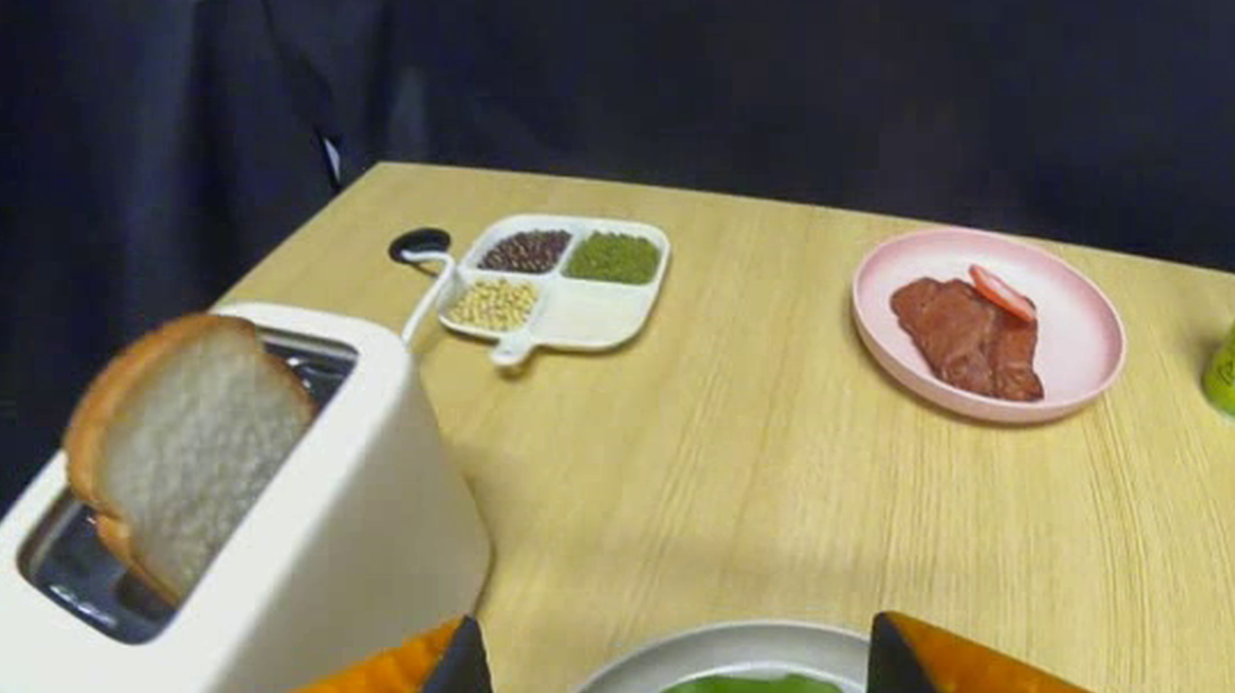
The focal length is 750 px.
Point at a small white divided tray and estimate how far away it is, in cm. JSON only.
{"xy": [561, 317], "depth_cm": 50.2}
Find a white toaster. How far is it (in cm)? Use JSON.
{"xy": [292, 574], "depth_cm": 18.3}
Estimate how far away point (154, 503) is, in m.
0.175
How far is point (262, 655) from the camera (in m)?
0.167
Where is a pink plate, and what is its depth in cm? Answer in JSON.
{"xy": [1084, 345], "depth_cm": 48.5}
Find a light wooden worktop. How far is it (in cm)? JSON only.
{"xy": [1210, 597], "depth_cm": 31.7}
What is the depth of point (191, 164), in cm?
78.7
